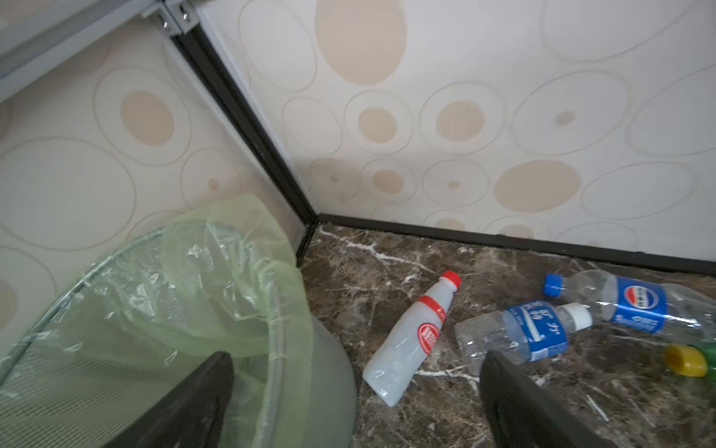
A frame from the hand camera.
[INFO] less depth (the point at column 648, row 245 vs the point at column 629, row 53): The point at column 629, row 53
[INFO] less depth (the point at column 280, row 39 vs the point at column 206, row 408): The point at column 206, row 408
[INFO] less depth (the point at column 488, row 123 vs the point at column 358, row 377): The point at column 488, row 123
